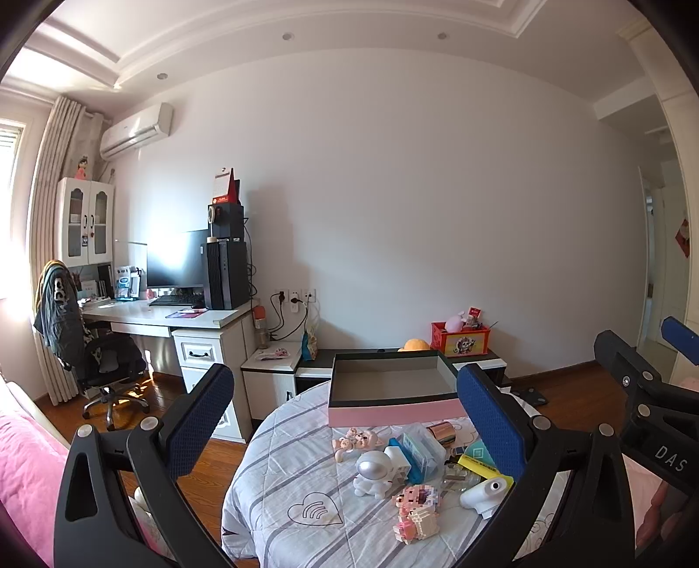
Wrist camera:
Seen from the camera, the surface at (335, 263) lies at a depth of 163 cm.
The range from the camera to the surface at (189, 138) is 157 cm.
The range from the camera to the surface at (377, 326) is 166 cm.
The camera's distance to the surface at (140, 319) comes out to 117 cm.
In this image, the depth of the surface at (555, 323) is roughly 162 cm.
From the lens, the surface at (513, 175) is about 151 cm away.
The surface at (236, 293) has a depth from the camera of 141 cm.
